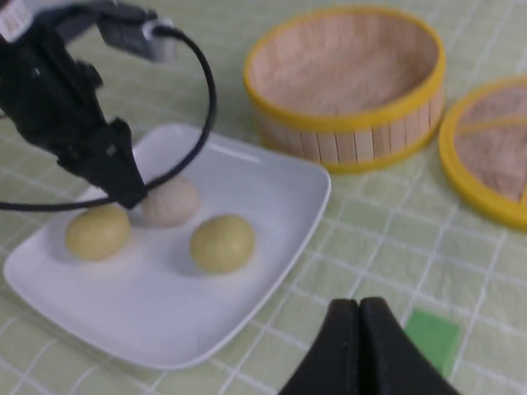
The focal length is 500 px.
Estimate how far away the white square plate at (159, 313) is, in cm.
44.6
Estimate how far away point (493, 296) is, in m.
0.405
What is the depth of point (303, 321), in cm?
40.5
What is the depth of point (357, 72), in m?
0.585
